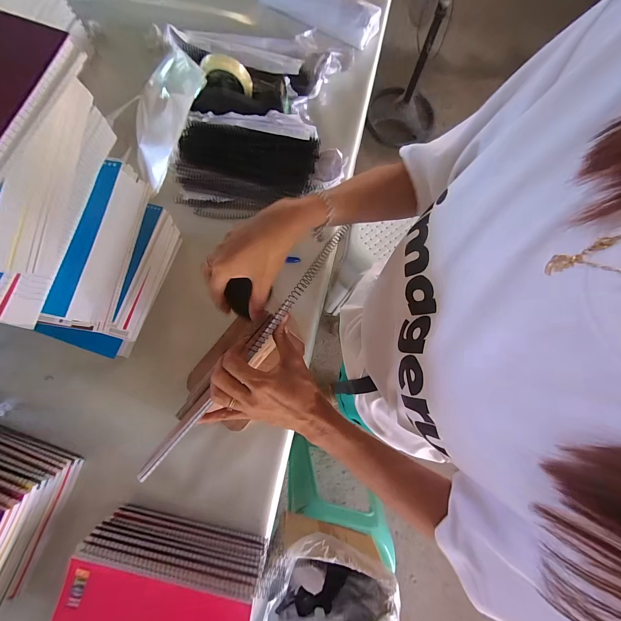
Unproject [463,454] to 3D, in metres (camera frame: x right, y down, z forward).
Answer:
(0.124, 0.117, 0.226)

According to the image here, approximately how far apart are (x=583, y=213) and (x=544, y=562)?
200mm

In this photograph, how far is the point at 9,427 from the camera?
0.47m

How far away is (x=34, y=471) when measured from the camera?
40.9cm

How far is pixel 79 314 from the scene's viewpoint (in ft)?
1.11

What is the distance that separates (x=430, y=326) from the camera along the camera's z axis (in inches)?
10.08

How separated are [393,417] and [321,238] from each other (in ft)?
0.91

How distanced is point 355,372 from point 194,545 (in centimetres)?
34.8

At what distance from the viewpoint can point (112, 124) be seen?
596 millimetres

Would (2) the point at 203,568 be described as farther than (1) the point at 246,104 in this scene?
No

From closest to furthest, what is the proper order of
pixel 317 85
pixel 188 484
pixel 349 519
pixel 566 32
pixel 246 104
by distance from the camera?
pixel 566 32 → pixel 188 484 → pixel 246 104 → pixel 317 85 → pixel 349 519

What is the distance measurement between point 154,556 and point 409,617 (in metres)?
1.16

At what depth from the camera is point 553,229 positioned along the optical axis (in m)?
0.17

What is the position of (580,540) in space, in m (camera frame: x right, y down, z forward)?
(0.142, 0.121, 0.146)

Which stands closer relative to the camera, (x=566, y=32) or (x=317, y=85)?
(x=566, y=32)

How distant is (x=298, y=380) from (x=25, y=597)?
1.848ft

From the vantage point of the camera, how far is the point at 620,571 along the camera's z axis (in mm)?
128

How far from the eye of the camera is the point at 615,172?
140 mm

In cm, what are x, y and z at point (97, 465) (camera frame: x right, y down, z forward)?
(-36.2, 26.3, 47.2)

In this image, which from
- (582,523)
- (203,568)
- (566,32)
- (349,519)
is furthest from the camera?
(349,519)

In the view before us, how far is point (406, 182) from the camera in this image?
13.23 inches

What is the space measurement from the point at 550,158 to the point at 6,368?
78.1cm
